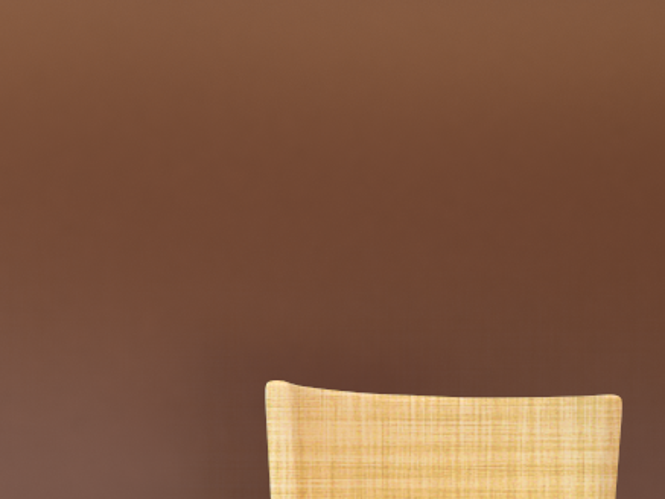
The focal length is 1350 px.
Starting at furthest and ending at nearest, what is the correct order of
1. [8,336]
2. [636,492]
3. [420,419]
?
[636,492]
[8,336]
[420,419]

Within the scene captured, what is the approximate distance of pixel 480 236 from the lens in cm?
361

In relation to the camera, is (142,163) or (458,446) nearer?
(458,446)

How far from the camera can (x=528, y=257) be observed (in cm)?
362

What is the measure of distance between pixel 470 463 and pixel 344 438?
281mm

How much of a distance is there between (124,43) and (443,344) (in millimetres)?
1149

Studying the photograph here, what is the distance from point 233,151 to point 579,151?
910 millimetres

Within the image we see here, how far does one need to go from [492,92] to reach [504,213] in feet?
1.06

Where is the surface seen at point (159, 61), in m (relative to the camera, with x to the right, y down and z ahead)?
(-0.45, -0.49, 3.49)

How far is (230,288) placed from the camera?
138 inches

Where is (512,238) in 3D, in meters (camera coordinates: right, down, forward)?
(0.47, -0.03, 3.61)

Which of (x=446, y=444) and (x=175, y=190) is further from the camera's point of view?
(x=175, y=190)

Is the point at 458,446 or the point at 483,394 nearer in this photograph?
the point at 458,446

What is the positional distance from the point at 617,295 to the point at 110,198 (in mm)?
1345

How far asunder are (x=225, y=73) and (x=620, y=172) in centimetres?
107

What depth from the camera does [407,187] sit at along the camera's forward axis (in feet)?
11.8

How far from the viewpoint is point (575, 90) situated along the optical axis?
11.9ft

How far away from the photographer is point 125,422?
11.4 feet

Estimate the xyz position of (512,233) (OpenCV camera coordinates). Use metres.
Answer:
(0.47, -0.04, 3.61)

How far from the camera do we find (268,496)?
3529 millimetres

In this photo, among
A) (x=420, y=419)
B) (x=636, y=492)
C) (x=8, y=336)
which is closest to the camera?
(x=420, y=419)

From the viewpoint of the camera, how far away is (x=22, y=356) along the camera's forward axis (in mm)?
3406

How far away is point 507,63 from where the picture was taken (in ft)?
11.9
